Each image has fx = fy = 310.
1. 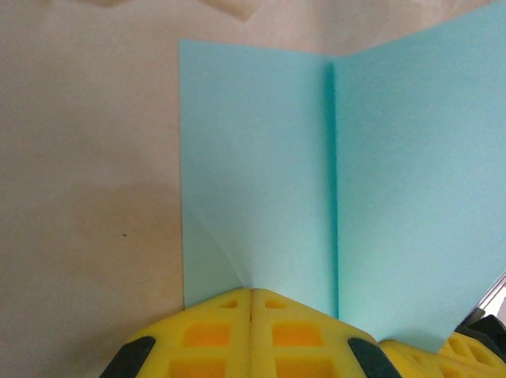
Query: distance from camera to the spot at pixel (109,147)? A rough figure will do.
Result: 5 cm
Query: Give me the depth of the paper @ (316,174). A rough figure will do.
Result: 9 cm
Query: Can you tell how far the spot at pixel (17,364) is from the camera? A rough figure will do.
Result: 6 cm
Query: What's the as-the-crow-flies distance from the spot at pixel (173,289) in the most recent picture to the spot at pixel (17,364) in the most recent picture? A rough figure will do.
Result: 3 cm
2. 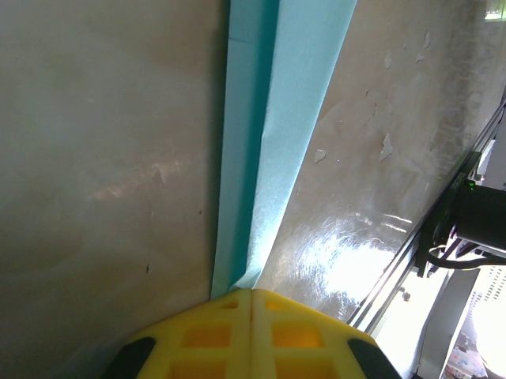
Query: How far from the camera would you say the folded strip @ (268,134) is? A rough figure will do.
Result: 7 cm
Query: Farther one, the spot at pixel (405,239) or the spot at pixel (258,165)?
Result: The spot at pixel (405,239)
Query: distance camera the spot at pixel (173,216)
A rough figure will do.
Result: 7 cm
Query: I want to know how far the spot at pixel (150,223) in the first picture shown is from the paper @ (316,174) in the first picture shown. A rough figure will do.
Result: 5 cm
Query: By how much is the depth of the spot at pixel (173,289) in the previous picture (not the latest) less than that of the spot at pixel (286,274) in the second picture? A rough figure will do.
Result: 4 cm
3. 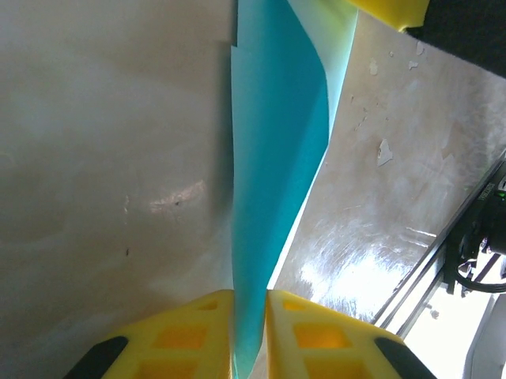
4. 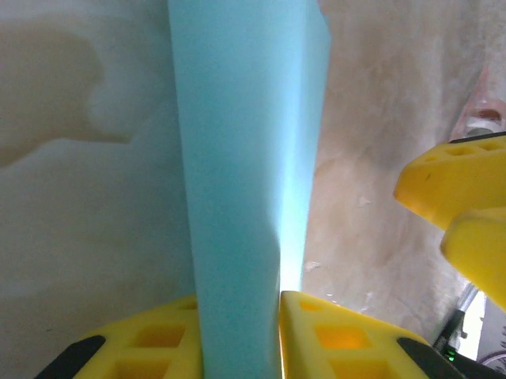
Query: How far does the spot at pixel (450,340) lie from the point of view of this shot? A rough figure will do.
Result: 39 cm
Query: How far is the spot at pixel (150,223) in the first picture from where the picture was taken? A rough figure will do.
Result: 6 cm
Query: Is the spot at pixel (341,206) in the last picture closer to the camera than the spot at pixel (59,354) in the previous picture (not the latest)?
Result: No
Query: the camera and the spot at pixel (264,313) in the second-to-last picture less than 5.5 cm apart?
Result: No
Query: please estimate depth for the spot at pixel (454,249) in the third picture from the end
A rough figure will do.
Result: 34 cm
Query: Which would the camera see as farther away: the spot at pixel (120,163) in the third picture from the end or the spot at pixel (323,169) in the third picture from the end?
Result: The spot at pixel (323,169) in the third picture from the end
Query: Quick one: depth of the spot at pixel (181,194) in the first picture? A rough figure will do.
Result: 7 cm
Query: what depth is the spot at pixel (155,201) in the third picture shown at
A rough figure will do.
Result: 7 cm
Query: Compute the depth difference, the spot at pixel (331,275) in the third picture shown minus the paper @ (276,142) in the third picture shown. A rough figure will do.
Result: 5 cm
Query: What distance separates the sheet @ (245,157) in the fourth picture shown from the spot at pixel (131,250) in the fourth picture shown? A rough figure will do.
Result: 5 cm
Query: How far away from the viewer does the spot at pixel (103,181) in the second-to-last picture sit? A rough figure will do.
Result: 7 cm
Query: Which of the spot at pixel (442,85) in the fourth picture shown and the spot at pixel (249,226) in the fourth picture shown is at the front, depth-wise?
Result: The spot at pixel (249,226) in the fourth picture shown
